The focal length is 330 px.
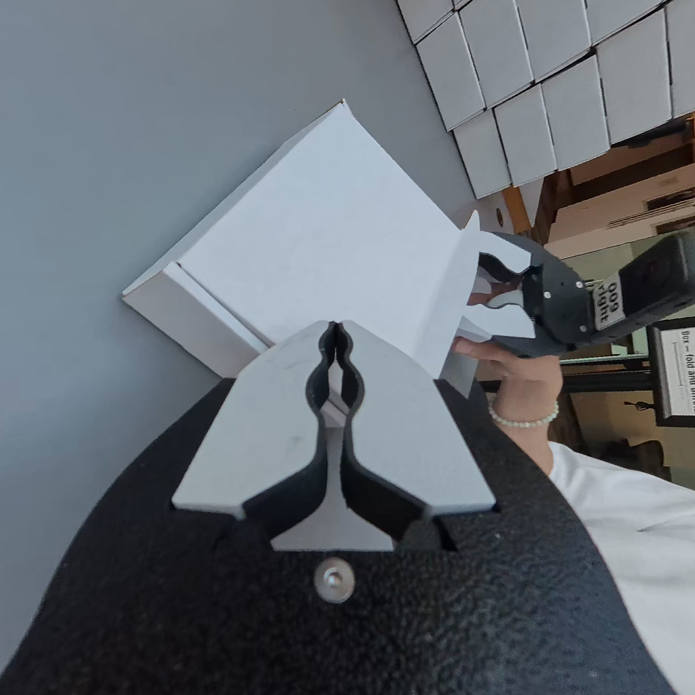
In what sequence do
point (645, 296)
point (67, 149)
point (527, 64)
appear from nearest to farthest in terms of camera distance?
point (67, 149) → point (645, 296) → point (527, 64)

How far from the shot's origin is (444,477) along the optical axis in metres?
0.068

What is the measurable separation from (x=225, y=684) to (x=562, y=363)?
3.231 meters

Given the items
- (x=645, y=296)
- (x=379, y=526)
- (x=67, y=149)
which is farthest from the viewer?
(x=645, y=296)

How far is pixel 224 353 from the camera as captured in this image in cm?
14.5

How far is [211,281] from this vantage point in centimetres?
12.0

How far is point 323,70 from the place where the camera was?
0.277 meters

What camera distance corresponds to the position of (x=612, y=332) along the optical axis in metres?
0.278

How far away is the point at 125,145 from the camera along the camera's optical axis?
0.153 metres

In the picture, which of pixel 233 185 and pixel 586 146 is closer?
pixel 233 185

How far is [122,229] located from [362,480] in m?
0.154

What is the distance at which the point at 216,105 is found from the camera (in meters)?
0.193

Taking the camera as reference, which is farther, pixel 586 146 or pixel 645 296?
pixel 586 146

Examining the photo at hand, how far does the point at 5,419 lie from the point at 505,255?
0.317 m

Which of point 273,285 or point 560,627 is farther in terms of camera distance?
point 273,285

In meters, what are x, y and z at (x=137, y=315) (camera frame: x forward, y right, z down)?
(0.147, -0.095, -0.014)

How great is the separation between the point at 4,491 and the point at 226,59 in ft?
0.810

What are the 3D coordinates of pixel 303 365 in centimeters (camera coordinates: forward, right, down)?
(9.9, -1.3, 0.5)

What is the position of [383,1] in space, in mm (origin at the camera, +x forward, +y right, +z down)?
(376, 38, -383)

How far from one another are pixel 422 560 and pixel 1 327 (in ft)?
0.501

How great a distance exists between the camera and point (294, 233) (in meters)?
0.150

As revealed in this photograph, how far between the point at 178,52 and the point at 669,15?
468 mm

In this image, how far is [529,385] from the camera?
1.098 feet
